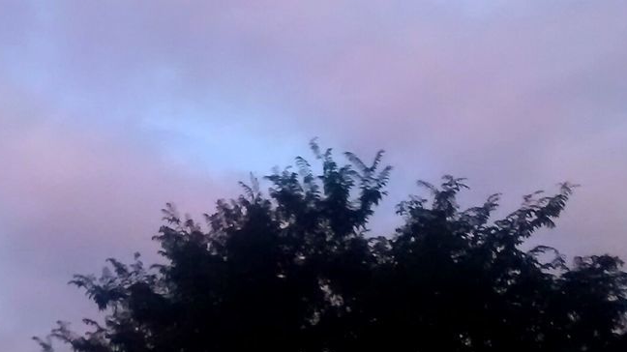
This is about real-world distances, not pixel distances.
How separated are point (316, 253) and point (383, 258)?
3.62 ft

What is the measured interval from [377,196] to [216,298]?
3.48 m

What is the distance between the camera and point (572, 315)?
16898 millimetres

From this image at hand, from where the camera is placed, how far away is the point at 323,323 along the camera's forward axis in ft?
53.2

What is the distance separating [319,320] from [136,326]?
3108mm

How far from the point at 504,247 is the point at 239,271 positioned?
4.40 m

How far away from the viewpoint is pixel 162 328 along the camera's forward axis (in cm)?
1660

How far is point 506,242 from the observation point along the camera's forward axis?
17359mm

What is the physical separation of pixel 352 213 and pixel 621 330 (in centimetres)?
476

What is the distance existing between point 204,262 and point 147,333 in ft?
4.80

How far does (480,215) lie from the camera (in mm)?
17650

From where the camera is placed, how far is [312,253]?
1718 cm

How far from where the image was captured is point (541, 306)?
16.8 m

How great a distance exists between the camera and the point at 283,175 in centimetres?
1803

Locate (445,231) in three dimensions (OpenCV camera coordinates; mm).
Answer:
(2128, 901, 16937)

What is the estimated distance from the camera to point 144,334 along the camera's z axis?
16567mm

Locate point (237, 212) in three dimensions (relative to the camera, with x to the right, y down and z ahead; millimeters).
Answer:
(-1300, 623, 17734)

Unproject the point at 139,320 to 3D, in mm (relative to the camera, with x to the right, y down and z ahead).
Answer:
(-2882, 2404, 17105)
